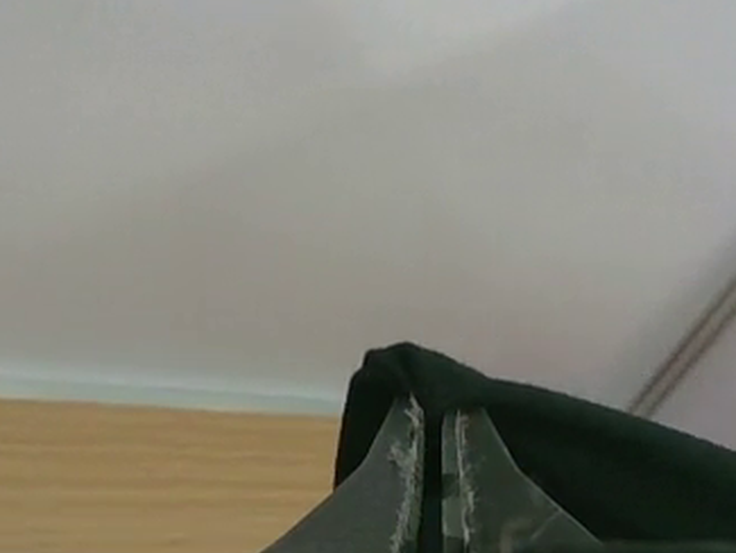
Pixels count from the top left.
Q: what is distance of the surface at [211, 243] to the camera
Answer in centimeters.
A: 84.9 cm
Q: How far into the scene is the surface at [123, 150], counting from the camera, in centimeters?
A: 76.4 cm
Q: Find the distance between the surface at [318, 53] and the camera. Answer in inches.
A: 29.4 in
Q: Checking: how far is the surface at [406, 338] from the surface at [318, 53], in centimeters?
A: 37.0 cm
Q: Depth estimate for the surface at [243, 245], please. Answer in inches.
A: 33.9 in
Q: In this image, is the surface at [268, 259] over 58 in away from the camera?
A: No
